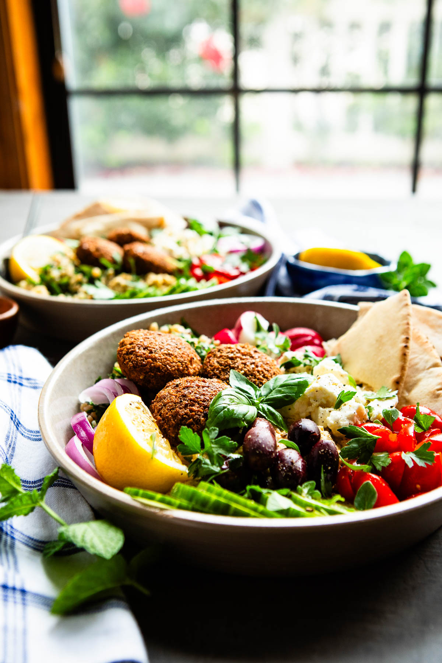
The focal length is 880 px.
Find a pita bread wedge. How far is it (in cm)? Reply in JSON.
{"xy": [379, 343], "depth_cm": 54.0}
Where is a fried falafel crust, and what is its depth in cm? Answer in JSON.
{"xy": [155, 358], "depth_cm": 52.1}
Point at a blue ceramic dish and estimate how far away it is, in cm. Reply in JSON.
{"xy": [332, 274], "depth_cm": 67.5}
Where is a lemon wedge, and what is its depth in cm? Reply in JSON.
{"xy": [134, 448], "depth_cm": 43.8}
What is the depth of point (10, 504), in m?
0.425
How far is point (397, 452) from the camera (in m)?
0.456
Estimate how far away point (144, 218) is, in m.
0.787
